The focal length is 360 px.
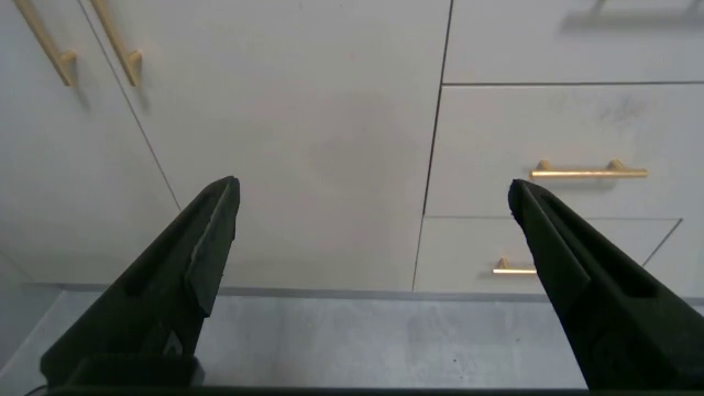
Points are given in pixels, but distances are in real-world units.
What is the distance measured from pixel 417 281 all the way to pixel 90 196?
646mm

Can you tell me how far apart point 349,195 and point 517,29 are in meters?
0.324

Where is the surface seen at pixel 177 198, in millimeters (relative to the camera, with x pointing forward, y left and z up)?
(630, 307, -2)

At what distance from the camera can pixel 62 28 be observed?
1.434 feet

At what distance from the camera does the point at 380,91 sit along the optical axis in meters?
0.451

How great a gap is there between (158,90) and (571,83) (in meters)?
0.525

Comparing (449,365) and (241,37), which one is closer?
(241,37)

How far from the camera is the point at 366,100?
461 mm

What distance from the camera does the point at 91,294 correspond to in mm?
839

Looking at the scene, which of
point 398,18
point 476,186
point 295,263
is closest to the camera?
point 398,18

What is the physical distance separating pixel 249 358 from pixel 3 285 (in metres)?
0.535

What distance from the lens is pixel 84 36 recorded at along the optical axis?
441mm

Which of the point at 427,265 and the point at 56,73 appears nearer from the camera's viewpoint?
the point at 56,73

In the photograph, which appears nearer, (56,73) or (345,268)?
(56,73)

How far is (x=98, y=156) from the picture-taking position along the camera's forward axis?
587 mm

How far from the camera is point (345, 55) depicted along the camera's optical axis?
42.4cm

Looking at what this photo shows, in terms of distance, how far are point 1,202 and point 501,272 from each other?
0.972 meters

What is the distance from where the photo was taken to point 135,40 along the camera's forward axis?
0.438 metres

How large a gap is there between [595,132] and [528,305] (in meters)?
0.445

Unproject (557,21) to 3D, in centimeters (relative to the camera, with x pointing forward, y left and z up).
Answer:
(37.3, -21.5, 18.5)

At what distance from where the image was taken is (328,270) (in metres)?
0.754

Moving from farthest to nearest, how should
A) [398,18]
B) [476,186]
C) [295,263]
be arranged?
[295,263], [476,186], [398,18]

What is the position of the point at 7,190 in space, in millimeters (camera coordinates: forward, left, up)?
(683, 662, 13)
